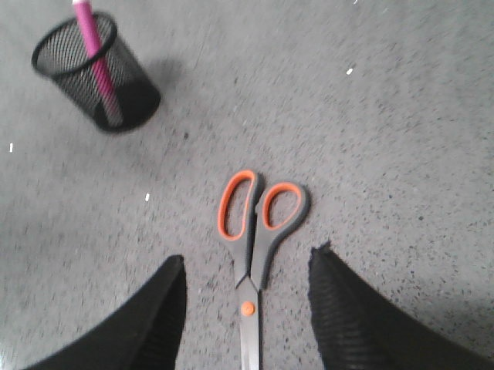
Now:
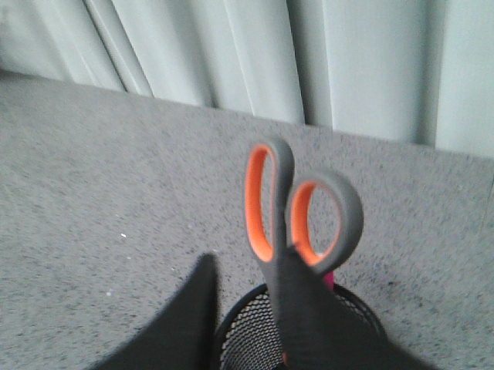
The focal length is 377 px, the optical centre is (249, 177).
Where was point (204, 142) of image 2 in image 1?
out of view
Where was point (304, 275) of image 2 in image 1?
on the gripper
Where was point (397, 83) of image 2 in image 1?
out of view
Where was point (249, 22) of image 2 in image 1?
out of view
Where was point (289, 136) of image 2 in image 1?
out of view
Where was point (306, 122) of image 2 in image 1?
out of view
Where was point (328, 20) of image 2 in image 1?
out of view
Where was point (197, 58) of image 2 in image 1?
out of view
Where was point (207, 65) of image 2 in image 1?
out of view
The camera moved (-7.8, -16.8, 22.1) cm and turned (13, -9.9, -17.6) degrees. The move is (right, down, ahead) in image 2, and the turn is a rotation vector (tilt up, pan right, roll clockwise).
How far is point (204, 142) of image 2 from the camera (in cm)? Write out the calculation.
Same point in image 1: out of view, so can't triangulate
Depth by eye ≈ 50.0 cm
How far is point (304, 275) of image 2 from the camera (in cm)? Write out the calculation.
Same point in image 1: it moves with the camera, so can't triangulate
Depth by eye ≈ 10.1 cm
